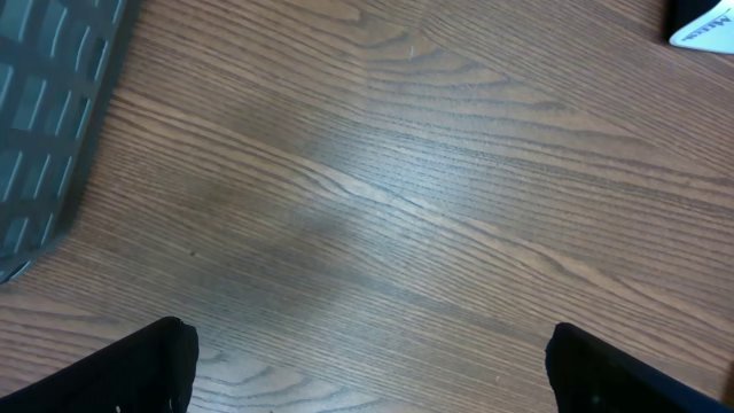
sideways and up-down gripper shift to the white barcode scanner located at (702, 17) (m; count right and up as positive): 0.257, 0.078
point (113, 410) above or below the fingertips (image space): below
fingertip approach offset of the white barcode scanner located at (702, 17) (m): 0.250
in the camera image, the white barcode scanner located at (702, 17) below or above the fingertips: above
